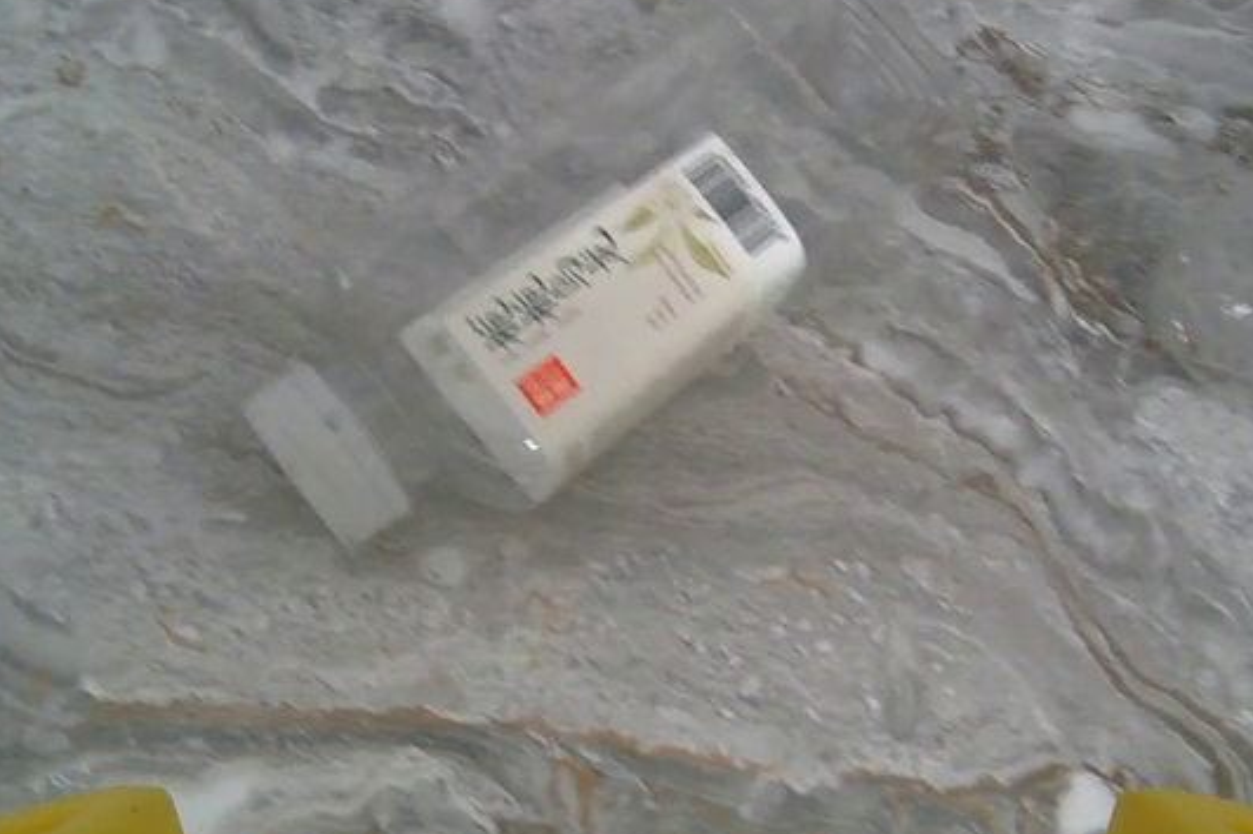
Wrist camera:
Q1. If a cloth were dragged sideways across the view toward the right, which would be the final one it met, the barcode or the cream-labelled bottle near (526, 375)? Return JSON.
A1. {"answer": "the barcode"}

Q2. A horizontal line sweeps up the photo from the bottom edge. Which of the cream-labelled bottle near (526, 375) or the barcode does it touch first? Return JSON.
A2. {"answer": "the cream-labelled bottle"}

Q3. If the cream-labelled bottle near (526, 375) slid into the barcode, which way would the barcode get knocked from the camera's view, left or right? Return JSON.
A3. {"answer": "right"}

